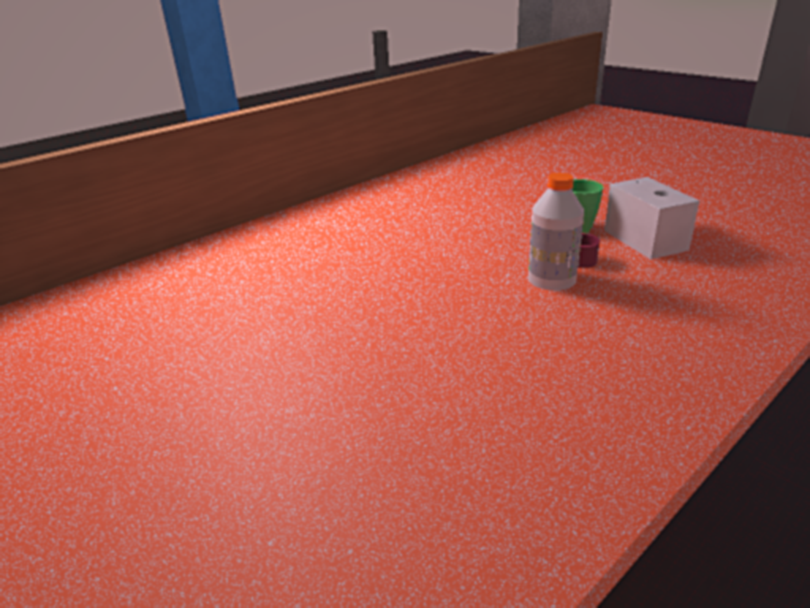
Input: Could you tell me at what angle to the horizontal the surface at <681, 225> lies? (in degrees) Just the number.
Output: 90
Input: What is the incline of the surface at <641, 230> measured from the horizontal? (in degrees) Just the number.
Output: 90
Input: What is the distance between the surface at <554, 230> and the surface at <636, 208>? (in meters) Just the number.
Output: 0.184
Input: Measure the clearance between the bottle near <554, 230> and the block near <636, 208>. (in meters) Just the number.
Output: 0.121
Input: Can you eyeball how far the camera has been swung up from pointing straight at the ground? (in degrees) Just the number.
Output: 59
